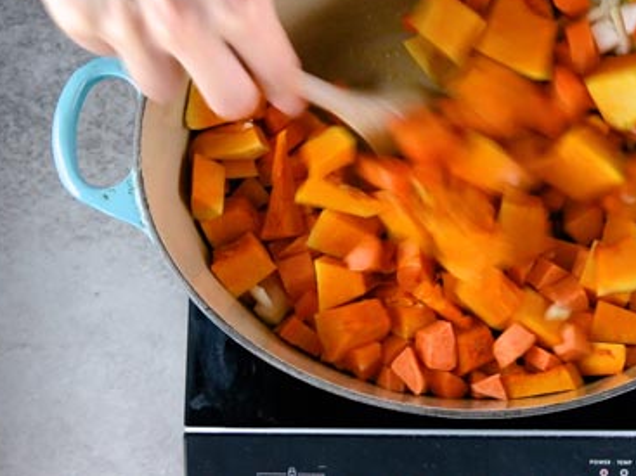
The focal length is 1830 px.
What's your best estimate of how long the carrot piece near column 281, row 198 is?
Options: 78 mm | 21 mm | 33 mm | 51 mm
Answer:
51 mm
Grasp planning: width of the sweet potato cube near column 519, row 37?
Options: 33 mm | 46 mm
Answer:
33 mm
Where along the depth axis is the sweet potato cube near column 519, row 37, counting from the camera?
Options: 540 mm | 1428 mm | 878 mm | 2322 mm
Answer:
878 mm
